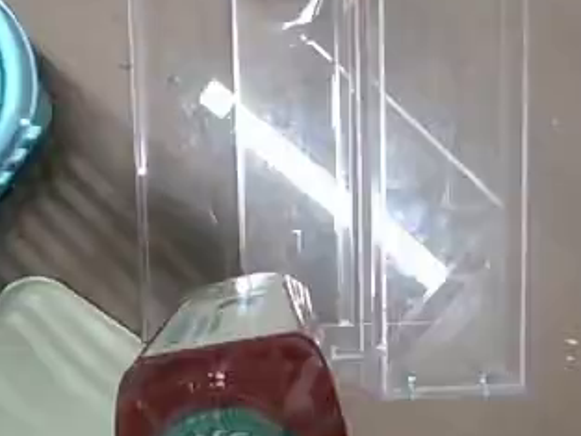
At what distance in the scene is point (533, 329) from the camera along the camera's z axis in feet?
1.826

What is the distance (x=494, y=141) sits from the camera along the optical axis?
0.547 m

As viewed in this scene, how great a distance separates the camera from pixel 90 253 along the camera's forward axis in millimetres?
534

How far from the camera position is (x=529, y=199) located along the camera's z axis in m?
0.551

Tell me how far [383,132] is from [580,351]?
23.0 cm

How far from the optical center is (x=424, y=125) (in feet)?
1.784

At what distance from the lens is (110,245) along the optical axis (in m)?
0.535

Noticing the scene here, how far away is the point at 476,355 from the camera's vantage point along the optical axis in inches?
21.86

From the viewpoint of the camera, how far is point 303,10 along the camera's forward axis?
1.751 feet

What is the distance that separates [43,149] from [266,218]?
0.564 ft

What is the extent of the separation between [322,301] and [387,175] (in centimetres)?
10.7

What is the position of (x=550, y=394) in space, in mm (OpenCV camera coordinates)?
(204, 139, 560)

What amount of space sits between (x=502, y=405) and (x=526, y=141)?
20.5cm

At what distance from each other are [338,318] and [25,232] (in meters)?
0.244

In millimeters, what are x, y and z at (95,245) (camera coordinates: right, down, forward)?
(-146, 21, 534)

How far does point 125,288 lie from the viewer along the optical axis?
0.536 meters

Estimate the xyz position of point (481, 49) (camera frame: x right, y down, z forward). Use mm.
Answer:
(142, -125, 543)

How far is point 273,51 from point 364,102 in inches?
3.03
